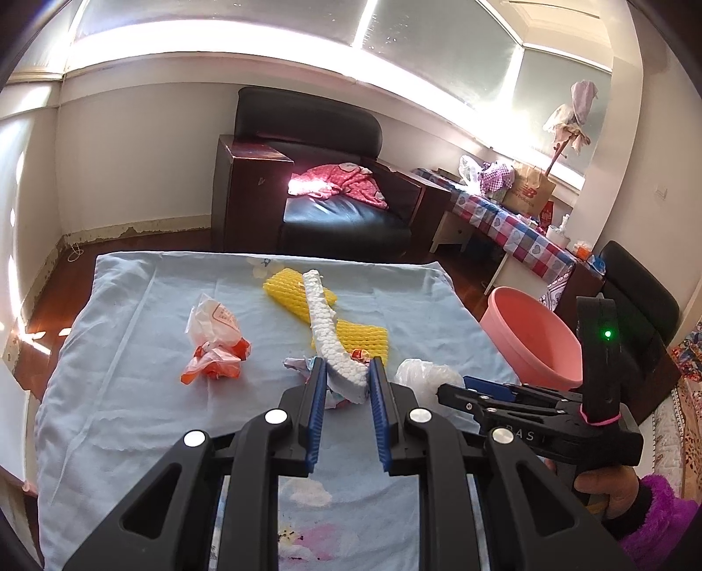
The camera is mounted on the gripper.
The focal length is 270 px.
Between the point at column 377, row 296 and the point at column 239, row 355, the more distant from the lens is the point at column 377, row 296.
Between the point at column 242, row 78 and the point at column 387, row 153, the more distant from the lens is the point at column 387, row 153.
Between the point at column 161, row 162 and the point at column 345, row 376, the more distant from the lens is the point at column 161, row 162.
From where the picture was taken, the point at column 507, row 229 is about 1335 mm away.
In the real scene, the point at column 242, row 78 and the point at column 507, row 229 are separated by 1614 mm, point to point.
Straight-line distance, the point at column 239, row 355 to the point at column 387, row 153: 1739 mm.
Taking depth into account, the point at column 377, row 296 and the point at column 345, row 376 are 256 mm apart.
